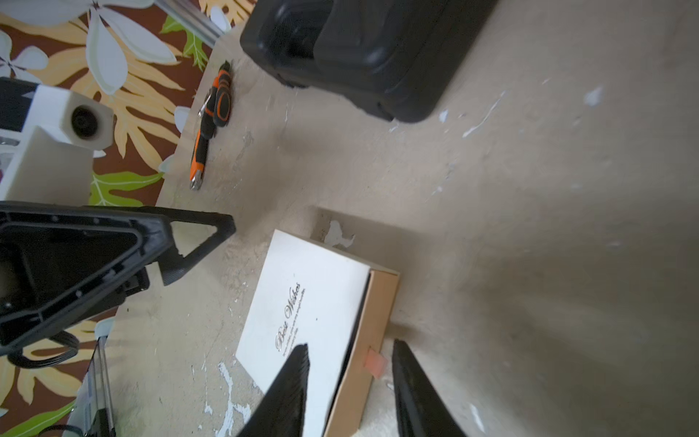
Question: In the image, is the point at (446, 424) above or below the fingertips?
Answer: Below.

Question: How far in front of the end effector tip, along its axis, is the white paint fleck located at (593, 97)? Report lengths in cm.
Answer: 6.7 cm.

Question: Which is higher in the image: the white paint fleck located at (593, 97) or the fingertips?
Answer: The white paint fleck located at (593, 97).

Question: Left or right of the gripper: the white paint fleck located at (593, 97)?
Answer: Right.

